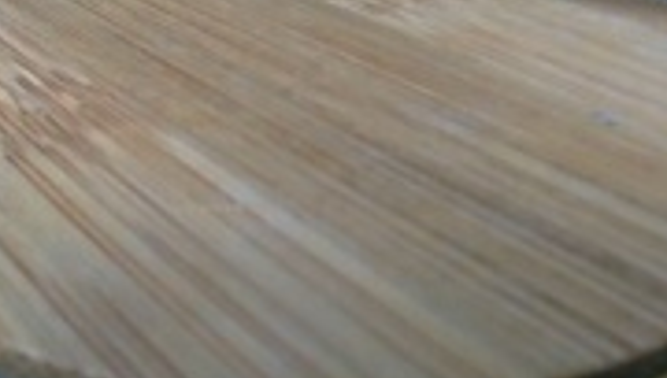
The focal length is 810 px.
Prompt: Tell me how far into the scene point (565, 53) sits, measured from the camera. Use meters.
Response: 0.080 m

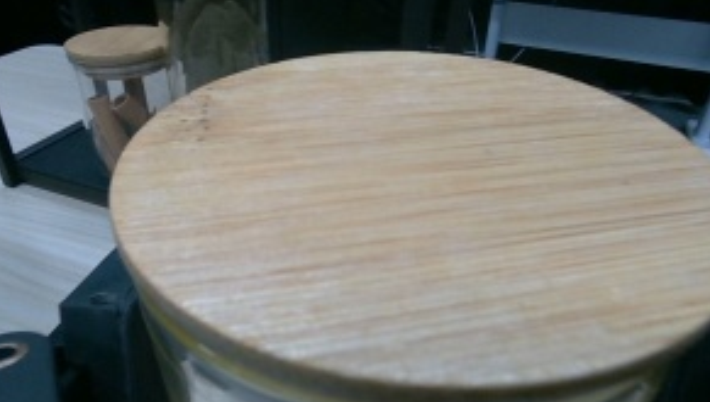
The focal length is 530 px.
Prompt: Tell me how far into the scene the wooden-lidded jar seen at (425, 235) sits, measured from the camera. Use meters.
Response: 0.061 m

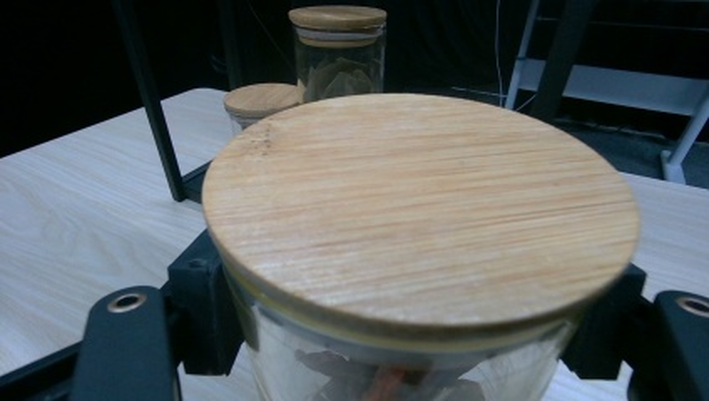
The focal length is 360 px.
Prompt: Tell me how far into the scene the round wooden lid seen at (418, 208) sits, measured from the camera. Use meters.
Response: 0.063 m

